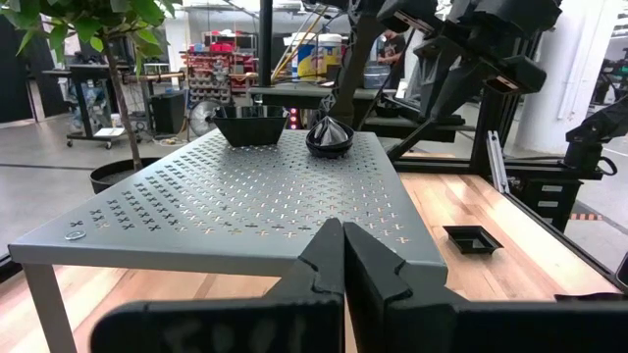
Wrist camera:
Pixel (174,260) is at a depth of 15 centimetres.
From the camera's viewpoint, the closer of pixel (332,246) and pixel (114,259) is pixel (332,246).
The estimated depth of pixel (285,148) from the camera is 34 centimetres.
From pixel (332,246) to pixel (222,138) it is 31 centimetres.
Judging by eye, pixel (265,79) is 104 centimetres from the camera.
From the viewpoint of this photo, pixel (190,293) is 35 centimetres away.
Along the camera's viewing axis, pixel (222,138) is 37 centimetres out.
